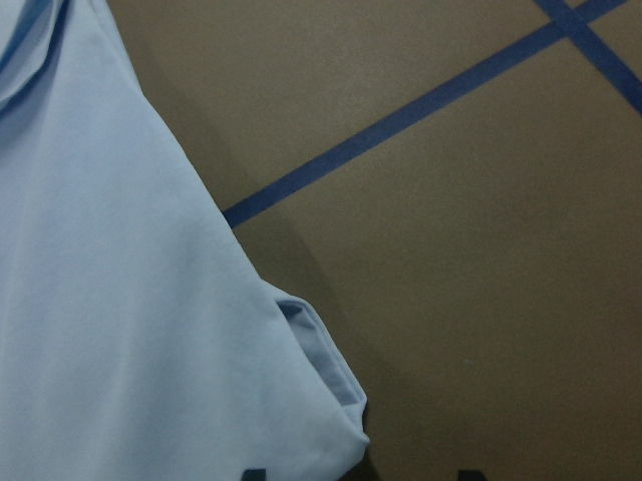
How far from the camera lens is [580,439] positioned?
156 mm

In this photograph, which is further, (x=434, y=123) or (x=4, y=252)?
(x=4, y=252)

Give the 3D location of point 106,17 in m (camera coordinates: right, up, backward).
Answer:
(-0.118, 0.121, -0.253)

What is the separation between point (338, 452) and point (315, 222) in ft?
0.298

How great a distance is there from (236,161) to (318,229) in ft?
0.179

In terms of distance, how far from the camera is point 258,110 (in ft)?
0.739

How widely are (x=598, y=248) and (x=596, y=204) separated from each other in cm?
1.7

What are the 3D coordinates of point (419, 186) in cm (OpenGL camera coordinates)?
(4.1, 2.2, -19.5)

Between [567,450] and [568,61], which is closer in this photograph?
[567,450]

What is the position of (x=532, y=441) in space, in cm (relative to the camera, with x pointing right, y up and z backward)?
(7.2, -7.0, -15.9)

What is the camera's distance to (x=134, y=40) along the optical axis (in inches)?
10.16

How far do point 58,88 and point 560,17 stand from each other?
244 mm

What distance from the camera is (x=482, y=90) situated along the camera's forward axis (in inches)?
7.96

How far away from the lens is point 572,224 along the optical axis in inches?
6.97

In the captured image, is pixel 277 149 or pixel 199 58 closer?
pixel 277 149

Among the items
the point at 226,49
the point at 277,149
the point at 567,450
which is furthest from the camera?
the point at 226,49

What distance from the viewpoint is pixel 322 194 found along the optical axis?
0.204 metres

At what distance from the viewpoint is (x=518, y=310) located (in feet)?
0.565

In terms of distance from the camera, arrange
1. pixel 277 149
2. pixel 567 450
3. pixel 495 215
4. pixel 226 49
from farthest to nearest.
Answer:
pixel 226 49 > pixel 277 149 > pixel 495 215 > pixel 567 450

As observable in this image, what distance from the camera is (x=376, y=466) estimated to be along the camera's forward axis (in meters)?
0.168

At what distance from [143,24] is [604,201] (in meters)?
0.248

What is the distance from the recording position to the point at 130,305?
19.8 cm

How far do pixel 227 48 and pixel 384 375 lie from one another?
0.180 m
